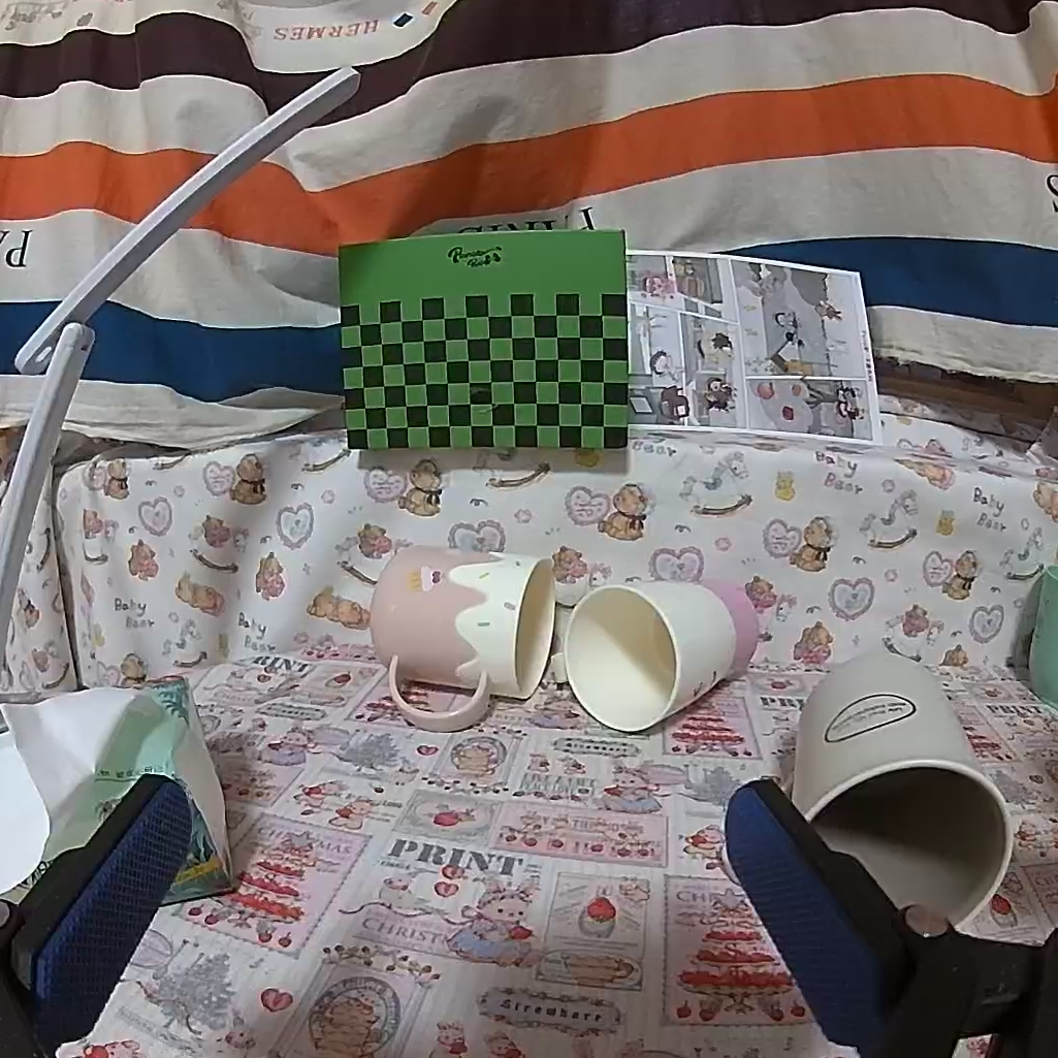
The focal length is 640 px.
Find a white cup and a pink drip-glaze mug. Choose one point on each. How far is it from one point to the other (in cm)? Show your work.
White cup: at (642, 646), depth ≈ 35.0 cm
Pink drip-glaze mug: at (453, 618), depth ≈ 34.3 cm
Gap in the image plane ≈ 10.9 cm
Depth gap = 35.0 - 34.3 = 0.7 cm
Total distance = √(gap in the image plane² + depth gap²) = √(10.9² + 0.7²) = 10.9 cm
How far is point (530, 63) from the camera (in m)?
0.336
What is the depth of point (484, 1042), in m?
0.155
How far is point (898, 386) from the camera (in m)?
0.426
